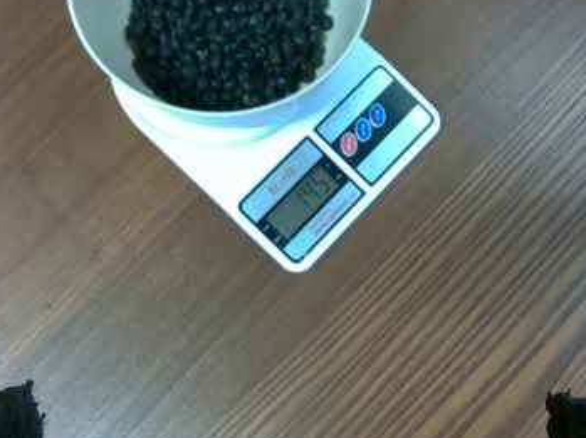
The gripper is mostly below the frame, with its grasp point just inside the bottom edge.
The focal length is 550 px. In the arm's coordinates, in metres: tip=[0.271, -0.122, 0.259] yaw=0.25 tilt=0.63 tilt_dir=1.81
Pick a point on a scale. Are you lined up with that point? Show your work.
Scale: at (294, 175)
Going straight down, the gripper lands at: (300, 350)
Gap right in the image ≈ -0.005 m
Gap up in the image ≈ 0.114 m
Image right, in the arm's axes = (cos(yaw), sin(yaw)) = (cos(0.25), sin(0.25)) = (0.969, 0.247)
Image up, in the arm's axes = (-sin(yaw), cos(yaw)) = (-0.247, 0.969)
Move = gap right × image right + gap up × image up = -0.005 × (0.969, 0.247) + 0.114 × (-0.247, 0.969) = (-0.033, 0.109) m
Goal = tip + move = (0.271, -0.122) + (-0.033, 0.109) = (0.238, -0.013) m
Length of the move = √((-0.033)² + 0.109²) = 0.114 m
Lined up (within 0.02 m)? 0.114 ≥ 0.02, so no
